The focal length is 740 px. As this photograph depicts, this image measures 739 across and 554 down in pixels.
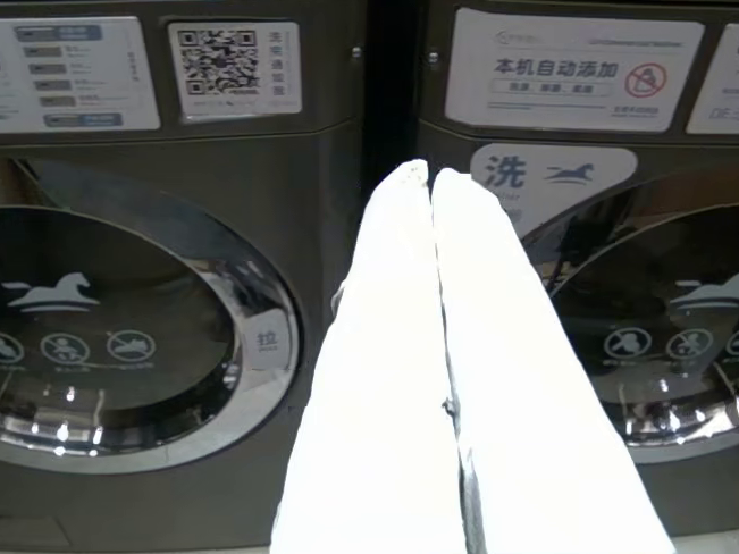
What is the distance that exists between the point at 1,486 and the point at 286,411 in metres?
0.452

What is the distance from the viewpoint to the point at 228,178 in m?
0.678

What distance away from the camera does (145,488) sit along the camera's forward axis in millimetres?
1083

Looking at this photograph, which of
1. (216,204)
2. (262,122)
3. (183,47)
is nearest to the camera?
(183,47)

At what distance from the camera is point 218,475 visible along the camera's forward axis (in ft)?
3.511

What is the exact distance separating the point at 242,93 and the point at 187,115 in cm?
5.1

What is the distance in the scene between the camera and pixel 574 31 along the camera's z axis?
569 mm

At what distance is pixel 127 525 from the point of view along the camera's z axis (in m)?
1.169

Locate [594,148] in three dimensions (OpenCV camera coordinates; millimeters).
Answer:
(196, -113, 653)

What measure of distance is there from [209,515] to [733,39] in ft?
3.152

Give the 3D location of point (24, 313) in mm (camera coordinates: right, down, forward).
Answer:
(-380, 40, 817)

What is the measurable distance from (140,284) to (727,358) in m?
0.698

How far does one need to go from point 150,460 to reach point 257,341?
11.15 inches

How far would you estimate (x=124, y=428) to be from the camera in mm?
974

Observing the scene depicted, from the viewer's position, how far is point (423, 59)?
0.619 m

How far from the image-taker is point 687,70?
59.5 cm

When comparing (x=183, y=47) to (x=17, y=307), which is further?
(x=17, y=307)

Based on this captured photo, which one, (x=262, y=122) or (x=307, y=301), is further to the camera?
(x=307, y=301)

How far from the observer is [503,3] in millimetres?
555

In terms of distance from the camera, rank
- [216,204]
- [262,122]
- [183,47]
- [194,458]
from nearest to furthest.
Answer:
[183,47] < [262,122] < [216,204] < [194,458]

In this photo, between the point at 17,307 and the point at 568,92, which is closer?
the point at 568,92

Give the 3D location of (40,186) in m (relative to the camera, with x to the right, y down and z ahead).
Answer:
(-0.300, -0.082, 0.671)

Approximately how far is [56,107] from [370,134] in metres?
0.282
